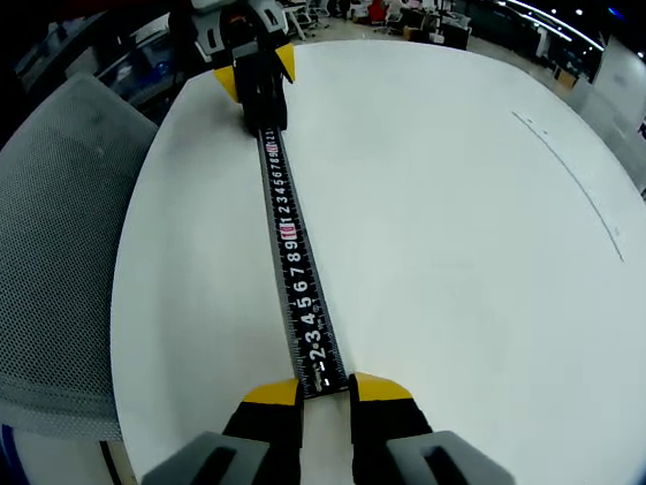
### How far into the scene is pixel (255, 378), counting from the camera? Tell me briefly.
Around 12.4 centimeters.

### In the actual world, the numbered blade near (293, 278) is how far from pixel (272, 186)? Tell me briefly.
The distance is about 8.2 centimeters.

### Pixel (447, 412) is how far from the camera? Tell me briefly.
It's about 10.4 centimeters away.

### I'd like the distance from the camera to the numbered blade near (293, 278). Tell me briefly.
Roughly 14.7 centimeters.

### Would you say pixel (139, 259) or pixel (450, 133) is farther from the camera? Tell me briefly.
Farther: pixel (450, 133)

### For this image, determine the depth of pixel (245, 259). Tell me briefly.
Its depth is about 16.6 centimeters.

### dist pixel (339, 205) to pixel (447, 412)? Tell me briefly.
Somewhere around 16.3 centimeters.

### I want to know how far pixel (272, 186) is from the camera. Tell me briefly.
Pixel (272, 186) sits about 18.9 centimeters away.

